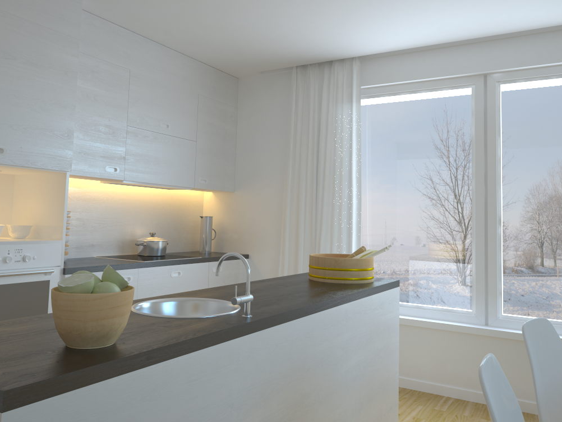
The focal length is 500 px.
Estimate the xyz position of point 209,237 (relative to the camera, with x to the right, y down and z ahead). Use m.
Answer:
(-0.69, 0.25, 4.83)

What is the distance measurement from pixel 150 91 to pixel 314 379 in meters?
2.76

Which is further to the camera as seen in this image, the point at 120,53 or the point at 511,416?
the point at 120,53

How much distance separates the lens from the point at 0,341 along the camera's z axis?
1.30m

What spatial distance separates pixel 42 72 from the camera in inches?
115

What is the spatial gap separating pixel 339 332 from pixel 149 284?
1900 millimetres

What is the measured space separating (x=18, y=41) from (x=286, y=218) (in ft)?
8.36

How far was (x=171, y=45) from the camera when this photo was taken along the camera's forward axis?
404 centimetres

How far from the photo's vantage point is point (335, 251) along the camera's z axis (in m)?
4.23

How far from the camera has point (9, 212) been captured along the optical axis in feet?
11.0

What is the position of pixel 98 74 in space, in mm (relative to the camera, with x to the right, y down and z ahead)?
(-1304, -973, 3495)

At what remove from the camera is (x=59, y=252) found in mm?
3078

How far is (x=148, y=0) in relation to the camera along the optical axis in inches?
125

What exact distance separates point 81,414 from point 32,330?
45cm

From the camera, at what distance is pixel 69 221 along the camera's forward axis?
149 inches

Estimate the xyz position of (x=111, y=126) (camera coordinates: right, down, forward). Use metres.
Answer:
(-1.24, -0.62, 3.60)

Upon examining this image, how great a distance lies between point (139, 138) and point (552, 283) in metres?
3.23

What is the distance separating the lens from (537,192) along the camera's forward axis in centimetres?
364

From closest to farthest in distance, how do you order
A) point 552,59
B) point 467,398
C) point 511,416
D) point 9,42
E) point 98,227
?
point 511,416
point 9,42
point 552,59
point 467,398
point 98,227

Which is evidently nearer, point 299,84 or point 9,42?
point 9,42

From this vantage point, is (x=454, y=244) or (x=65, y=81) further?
(x=454, y=244)

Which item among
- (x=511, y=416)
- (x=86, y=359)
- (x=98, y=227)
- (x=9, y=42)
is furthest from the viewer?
(x=98, y=227)

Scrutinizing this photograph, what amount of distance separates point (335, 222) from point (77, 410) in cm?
329
